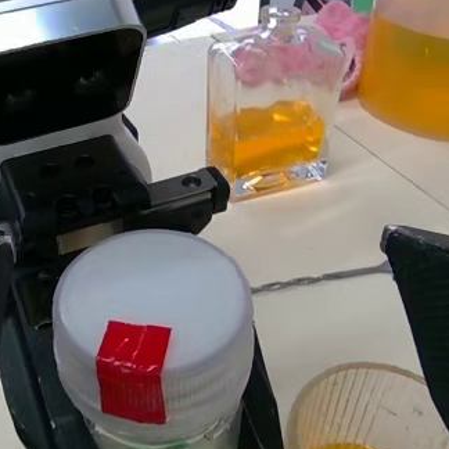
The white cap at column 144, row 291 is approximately 34 mm in width.
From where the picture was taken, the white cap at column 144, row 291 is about 95 mm away.
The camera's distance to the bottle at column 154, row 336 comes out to 87 mm.
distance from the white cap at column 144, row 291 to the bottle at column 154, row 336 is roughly 10 mm
